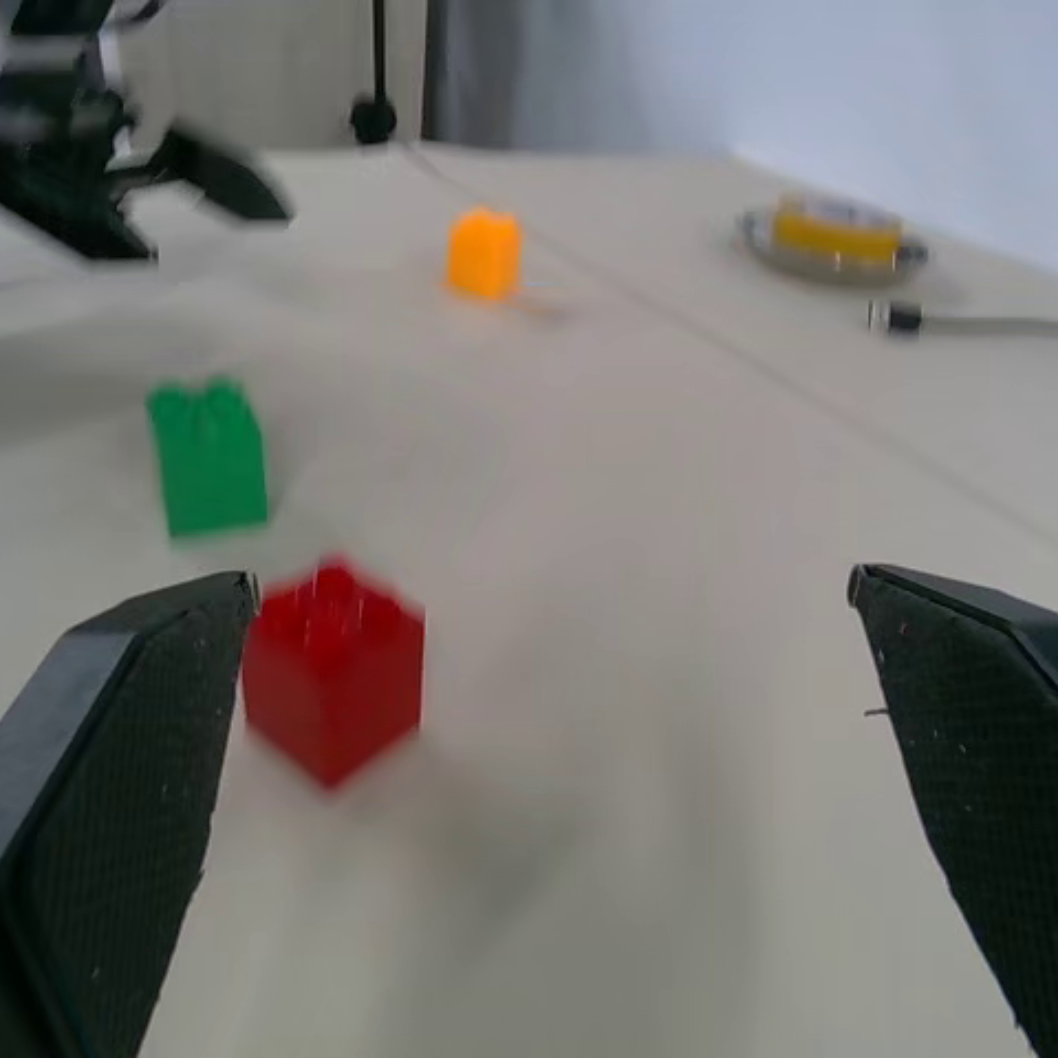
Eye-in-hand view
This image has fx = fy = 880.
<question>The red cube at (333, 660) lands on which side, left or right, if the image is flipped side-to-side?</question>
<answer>Right.</answer>
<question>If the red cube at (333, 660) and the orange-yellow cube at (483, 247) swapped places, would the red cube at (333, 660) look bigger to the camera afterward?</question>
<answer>No.</answer>
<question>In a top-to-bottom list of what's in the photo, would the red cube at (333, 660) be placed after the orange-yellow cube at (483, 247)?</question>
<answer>Yes.</answer>
